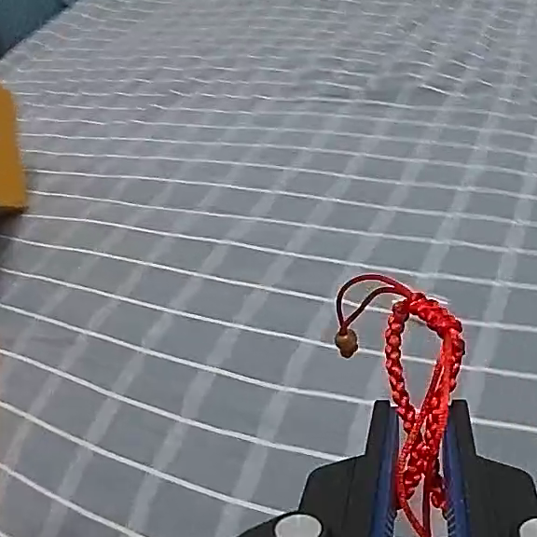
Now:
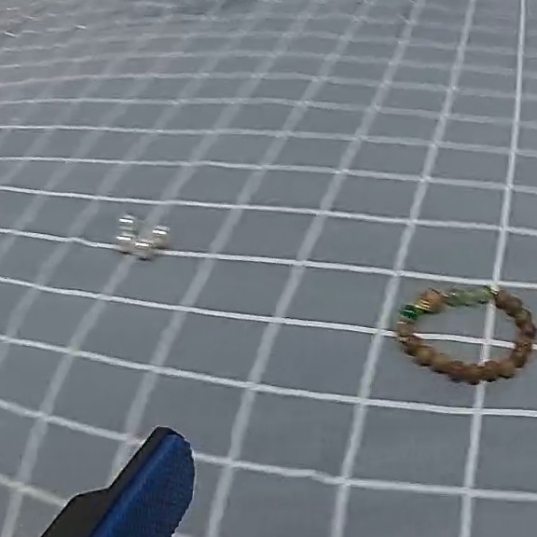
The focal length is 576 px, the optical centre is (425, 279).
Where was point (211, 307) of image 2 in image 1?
[504, 368]
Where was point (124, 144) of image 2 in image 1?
[363, 217]
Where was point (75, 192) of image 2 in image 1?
[325, 257]
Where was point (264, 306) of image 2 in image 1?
out of view
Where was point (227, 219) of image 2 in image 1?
[494, 293]
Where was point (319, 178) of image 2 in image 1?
out of view
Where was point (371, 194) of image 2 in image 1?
out of view
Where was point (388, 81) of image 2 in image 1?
out of view
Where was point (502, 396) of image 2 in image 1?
out of view
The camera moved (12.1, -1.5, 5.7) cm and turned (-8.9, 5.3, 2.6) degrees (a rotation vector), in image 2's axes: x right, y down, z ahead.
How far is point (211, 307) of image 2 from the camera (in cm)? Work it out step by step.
Match in image 1: (504, 368)
Lens distortion: too large to triangulate
Depth ≈ 27.1 cm
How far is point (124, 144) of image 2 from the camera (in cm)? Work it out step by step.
Match in image 1: (363, 217)
Lens distortion: too large to triangulate
Depth ≈ 35.6 cm
